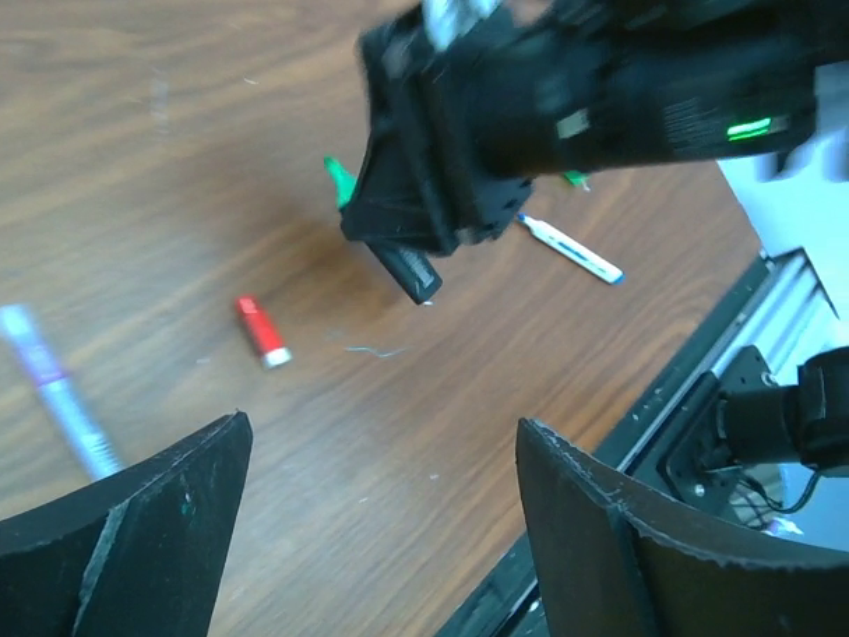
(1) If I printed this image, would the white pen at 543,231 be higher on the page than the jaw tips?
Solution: yes
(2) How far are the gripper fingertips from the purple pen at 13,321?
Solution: approx. 0.194 metres
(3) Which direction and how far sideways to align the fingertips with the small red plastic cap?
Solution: left by 0.069 metres
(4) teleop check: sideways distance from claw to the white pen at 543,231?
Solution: right by 0.113 metres
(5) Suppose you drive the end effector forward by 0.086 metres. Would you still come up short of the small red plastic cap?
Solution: yes
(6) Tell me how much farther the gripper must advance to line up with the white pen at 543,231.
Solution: approx. 0.262 metres
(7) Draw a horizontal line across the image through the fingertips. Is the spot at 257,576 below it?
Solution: yes
